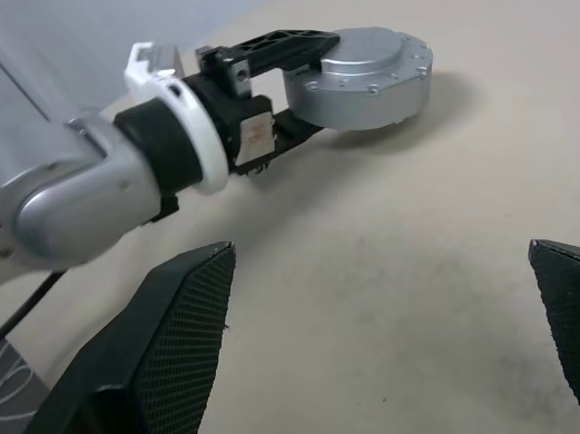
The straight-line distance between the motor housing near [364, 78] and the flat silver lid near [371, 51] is 20 millimeters.
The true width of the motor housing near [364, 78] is 87 millimeters.
